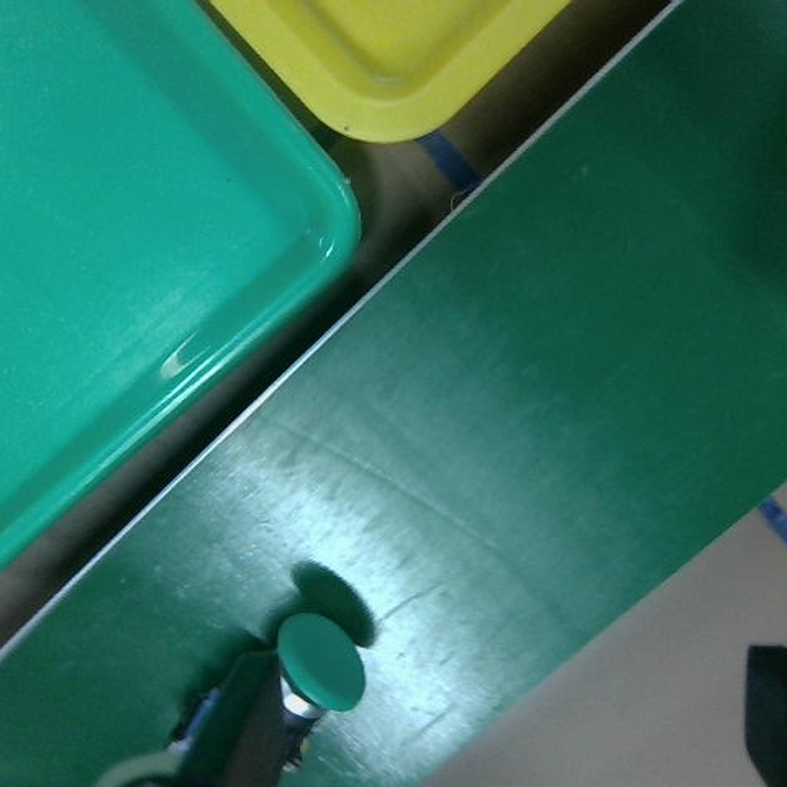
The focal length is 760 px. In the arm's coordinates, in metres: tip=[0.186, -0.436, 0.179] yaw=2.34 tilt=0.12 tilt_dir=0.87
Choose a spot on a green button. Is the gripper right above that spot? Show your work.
Green button: at (323, 668)
Going straight down, the gripper lands at: (482, 488)
Gap right in the image: about -0.058 m
Gap up in the image: about -0.063 m
Image right, in the arm's axes = (cos(yaw), sin(yaw)) = (cos(2.34), sin(2.34)) = (-0.696, 0.718)
Image up, in the arm's axes = (-sin(yaw), cos(yaw)) = (-0.718, -0.696)
Move = gap right * image right + gap up * image up = -0.058 * (-0.696, 0.718) + (-0.063) * (-0.718, -0.696) = (0.086, 0.002) m
Target = tip + move = (0.186, -0.436) + (0.086, 0.002) = (0.272, -0.434) m
Length of the move = sqrt(0.086^2 + 0.002^2) = 0.086 m
Lined up (within 0.02 m)? 0.086 >= 0.02, so no
